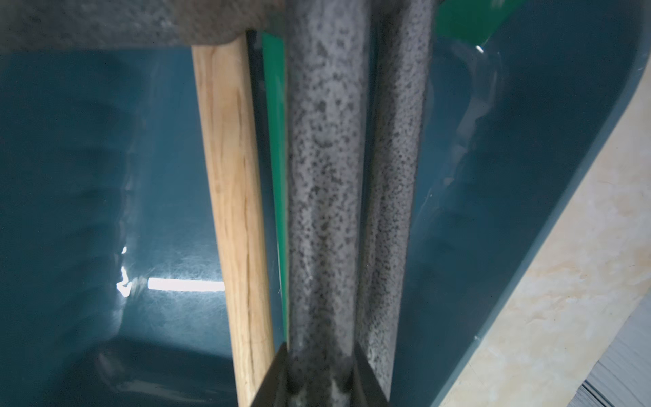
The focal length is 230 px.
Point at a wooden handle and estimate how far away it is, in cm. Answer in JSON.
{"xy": [232, 211], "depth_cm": 11.2}
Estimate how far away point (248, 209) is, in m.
0.113
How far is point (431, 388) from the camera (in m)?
0.155
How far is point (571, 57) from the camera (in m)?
0.119
